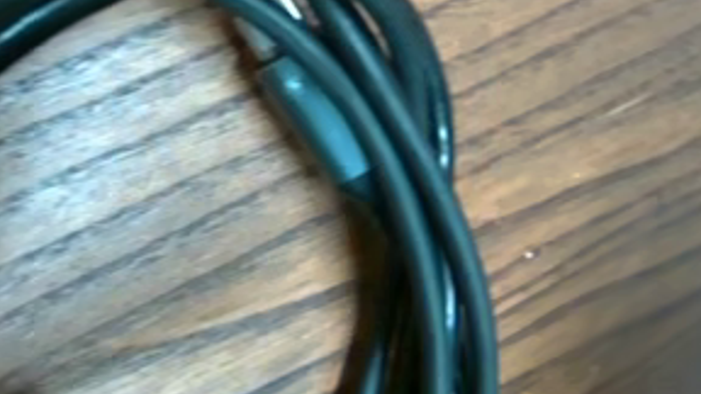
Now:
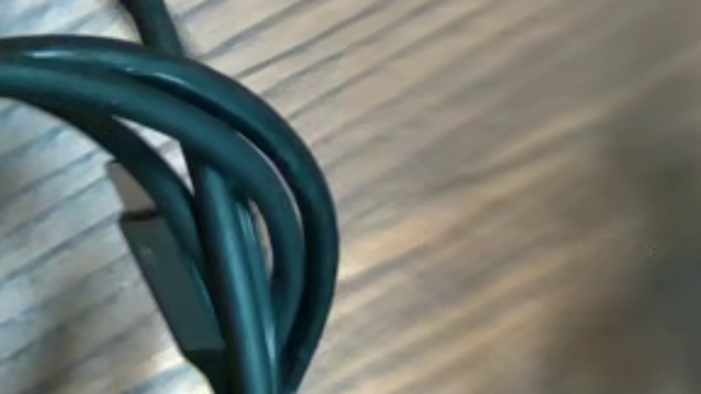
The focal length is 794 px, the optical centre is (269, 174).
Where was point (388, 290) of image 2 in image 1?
[614, 205]
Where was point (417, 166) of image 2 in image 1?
[668, 54]
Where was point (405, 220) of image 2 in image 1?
[645, 119]
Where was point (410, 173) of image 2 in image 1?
[659, 62]
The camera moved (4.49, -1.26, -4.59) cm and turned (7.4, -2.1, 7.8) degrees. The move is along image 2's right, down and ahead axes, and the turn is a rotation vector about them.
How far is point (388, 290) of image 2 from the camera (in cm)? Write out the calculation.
Same point in image 1: (614, 205)
Lens distortion: small
Corrected for the turn = (614, 205) rotated by (-7.4, 2.1, -7.8) degrees = (661, 259)
Shift in x = 661 - 388 = 273 px
Pixels from centre = 661 - 269 = 392 px
Depth = (focal length × move right - pixels from centre × move ahead) / shift = (794 × 4.49 - 392 × (-4.59)) / 273 = (3565.06 - (-1799.28)) / 273 = 5364.34 / 273 = 19.6 cm
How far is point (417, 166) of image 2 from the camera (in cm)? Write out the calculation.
Same point in image 1: (668, 54)
Lens distortion: small
Corrected for the turn = (668, 54) rotated by (-7.4, 2.1, -7.8) degrees = (685, 101)
Shift in x = 685 - 417 = 268 px
Pixels from centre = 685 - 269 = 416 px
Depth = (focal length × move right - pixels from centre × move ahead) / shift = (794 × 4.49 - 416 × (-4.59)) / 268 = (3565.06 - (-1909.44)) / 268 = 5474.5 / 268 = 20.4 cm
